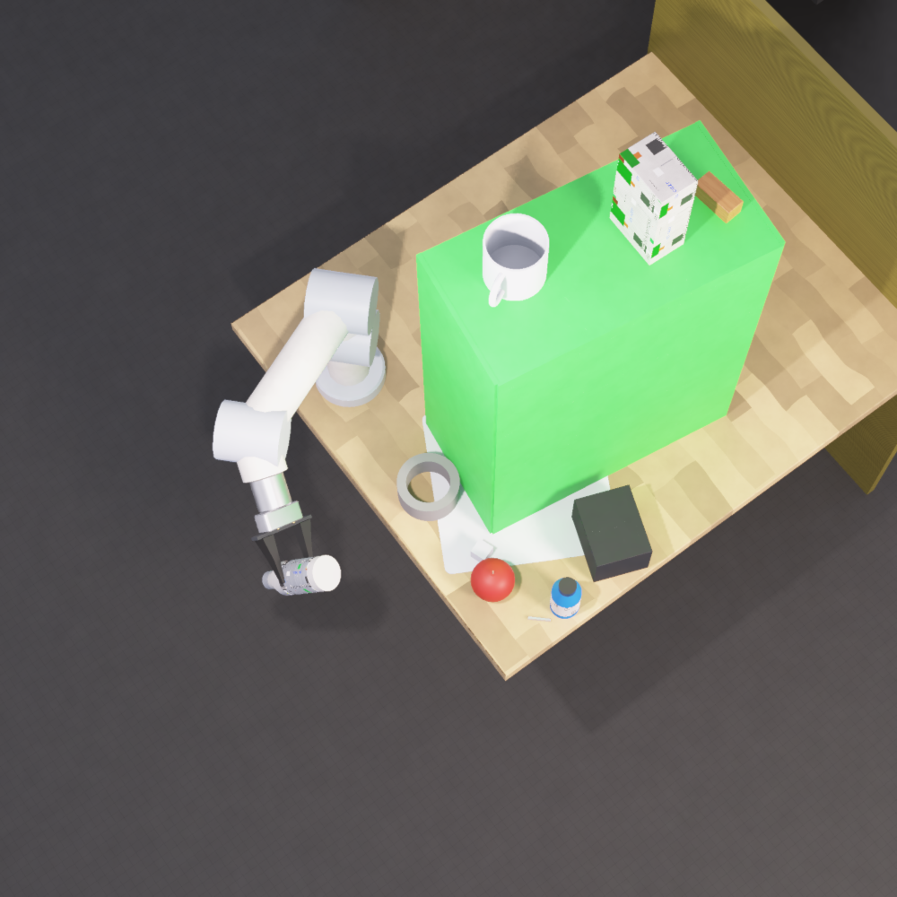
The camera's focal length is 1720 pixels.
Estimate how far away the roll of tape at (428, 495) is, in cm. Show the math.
Physical size ≈ 11.6 cm
Endpoints: (428, 453), (428, 520)
Apparent size = 520 − 453 = 67 px
Depth = focal length × physical size ÷ apparent size = 1720 × 11.6 ÷ 67 = 297.8 cm
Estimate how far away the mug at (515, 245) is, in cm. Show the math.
Physical size ≈ 12.0 cm
Endpoints: (515, 213), (515, 300)
Apparent size = 300 − 213 = 87 px
Depth = focal length × physical size ÷ apparent size = 1720 × 12.0 ÷ 87 = 237.2 cm
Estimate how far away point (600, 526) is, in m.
2.862
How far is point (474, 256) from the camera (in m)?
2.468
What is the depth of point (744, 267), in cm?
246.8
